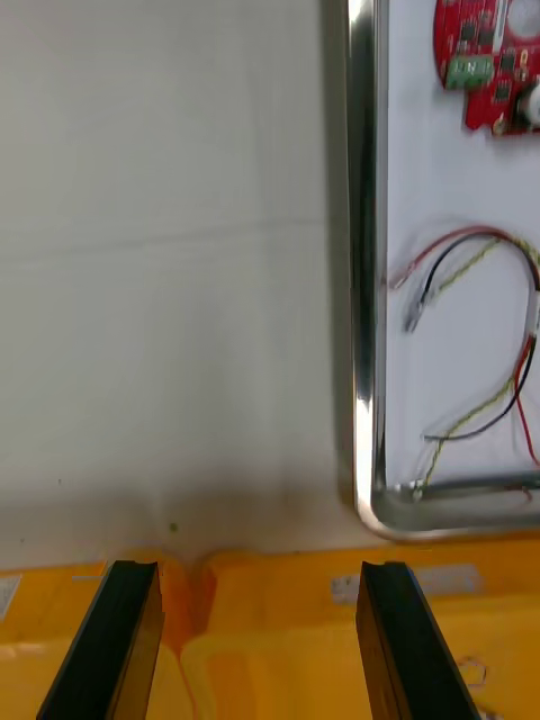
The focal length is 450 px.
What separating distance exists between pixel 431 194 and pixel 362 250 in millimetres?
42

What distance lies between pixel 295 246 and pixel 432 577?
22.2cm

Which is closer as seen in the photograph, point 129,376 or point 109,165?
point 109,165

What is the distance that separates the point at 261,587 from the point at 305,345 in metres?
0.165

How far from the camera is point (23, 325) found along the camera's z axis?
9.43 inches

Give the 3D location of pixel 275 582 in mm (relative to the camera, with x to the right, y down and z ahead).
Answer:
(10, 148, 294)

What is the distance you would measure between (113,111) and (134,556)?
0.279 m

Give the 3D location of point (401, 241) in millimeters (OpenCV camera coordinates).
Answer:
(70, -59, 222)

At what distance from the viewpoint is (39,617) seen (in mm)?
282

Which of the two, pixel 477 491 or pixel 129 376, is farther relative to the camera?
pixel 477 491

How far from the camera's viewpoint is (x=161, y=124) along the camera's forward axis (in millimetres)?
200

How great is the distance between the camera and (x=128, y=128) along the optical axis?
7.91 inches

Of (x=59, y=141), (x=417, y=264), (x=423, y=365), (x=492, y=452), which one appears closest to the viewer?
(x=59, y=141)

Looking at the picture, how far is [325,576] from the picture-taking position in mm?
293

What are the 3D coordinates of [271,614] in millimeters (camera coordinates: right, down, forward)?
(7, 154, 267)

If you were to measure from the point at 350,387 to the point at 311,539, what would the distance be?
4.80 inches

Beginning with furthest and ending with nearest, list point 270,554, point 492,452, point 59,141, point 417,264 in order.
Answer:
point 270,554 > point 492,452 > point 417,264 > point 59,141

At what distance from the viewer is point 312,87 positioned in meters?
0.195

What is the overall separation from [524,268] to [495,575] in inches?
7.39

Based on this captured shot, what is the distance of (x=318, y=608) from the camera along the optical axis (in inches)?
10.53

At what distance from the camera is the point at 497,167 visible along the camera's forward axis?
8.18 inches

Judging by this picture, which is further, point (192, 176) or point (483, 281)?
point (483, 281)

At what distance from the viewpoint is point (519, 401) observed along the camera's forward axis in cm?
25.9
